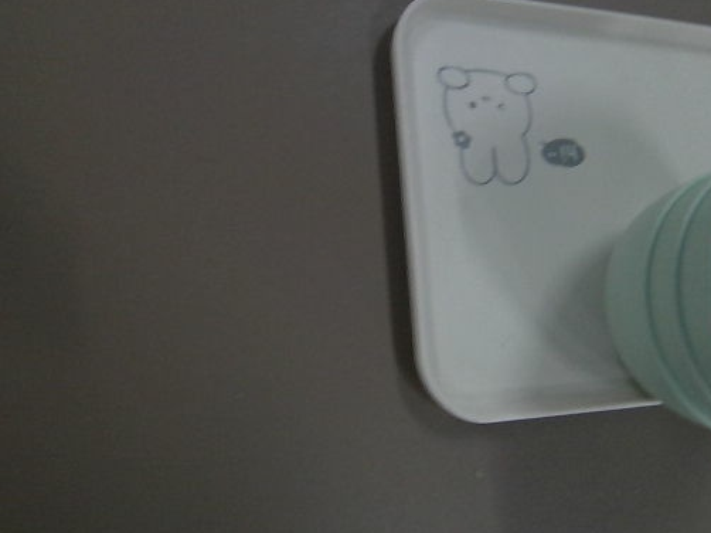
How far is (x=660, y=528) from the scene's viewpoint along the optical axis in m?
0.375

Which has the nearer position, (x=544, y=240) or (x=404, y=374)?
(x=404, y=374)

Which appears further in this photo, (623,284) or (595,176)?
(595,176)

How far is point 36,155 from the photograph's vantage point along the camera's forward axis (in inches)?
10.65

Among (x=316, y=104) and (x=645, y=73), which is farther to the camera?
(x=645, y=73)

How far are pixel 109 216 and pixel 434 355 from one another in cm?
16.6

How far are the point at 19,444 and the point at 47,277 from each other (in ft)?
0.225

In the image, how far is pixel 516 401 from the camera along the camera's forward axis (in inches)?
13.56

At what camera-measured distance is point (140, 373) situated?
0.279 metres

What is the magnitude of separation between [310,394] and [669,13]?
316 millimetres

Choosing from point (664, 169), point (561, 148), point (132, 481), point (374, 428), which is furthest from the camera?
point (664, 169)

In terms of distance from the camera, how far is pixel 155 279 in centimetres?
28.4

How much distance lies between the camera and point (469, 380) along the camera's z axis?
337mm

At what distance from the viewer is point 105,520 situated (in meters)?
0.269

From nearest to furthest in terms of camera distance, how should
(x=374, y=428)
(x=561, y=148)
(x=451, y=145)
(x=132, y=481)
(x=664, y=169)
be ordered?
(x=132, y=481)
(x=374, y=428)
(x=451, y=145)
(x=561, y=148)
(x=664, y=169)

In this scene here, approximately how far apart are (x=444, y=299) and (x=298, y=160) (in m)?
0.101

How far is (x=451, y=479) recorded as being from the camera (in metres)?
0.329

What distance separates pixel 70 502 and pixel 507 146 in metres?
0.272

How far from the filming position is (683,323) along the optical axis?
29.9cm

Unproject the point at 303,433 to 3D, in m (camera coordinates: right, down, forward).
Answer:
(-0.024, 0.077, 0.304)

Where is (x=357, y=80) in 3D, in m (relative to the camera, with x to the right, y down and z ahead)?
(0.001, -0.093, 0.329)

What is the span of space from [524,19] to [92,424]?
0.301 metres

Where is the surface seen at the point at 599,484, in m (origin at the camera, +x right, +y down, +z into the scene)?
(0.131, 0.117, 0.362)
